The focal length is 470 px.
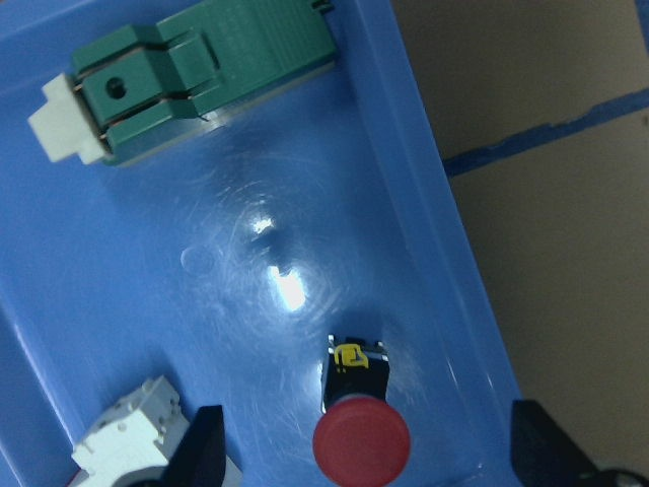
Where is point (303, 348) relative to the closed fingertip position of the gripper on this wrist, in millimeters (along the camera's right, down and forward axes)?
(-24, -6, 73)

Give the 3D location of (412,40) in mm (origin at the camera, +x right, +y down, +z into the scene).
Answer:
(38, -93, 212)

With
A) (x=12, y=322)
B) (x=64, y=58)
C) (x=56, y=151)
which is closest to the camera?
(x=56, y=151)

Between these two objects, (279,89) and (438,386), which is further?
(438,386)

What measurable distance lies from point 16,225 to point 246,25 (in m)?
0.144

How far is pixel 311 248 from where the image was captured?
0.225 m

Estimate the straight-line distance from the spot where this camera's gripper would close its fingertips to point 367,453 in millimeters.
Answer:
22

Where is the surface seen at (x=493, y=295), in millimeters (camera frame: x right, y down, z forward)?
(81, 25, 231)

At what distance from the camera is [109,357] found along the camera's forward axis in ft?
0.767

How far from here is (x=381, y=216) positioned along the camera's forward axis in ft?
0.729

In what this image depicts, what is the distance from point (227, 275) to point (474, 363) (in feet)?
0.411

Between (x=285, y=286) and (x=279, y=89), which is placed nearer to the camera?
(x=279, y=89)

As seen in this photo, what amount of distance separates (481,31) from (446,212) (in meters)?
0.085

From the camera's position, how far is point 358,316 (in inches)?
9.07

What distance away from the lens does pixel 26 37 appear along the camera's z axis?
7.53 inches

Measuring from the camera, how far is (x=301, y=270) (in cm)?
22.7

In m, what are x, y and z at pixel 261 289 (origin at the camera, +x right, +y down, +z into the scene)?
(-0.032, 0.021, 0.229)

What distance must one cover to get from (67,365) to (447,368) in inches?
7.47

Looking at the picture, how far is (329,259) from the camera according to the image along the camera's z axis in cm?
22.6

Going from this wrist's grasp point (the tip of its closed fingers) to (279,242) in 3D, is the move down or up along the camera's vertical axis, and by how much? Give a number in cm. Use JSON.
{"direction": "up", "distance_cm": 5.9}

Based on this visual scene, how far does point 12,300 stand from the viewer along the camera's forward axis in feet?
0.750

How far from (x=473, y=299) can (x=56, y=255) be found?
0.197 meters

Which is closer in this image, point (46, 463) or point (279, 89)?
point (279, 89)

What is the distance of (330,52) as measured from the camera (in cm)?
19.1

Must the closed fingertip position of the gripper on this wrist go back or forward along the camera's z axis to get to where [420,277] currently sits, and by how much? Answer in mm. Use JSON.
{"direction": "forward", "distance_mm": 67}

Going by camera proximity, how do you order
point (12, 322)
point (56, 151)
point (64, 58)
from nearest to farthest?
point (56, 151)
point (64, 58)
point (12, 322)

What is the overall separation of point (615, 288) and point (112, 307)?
24.7 cm
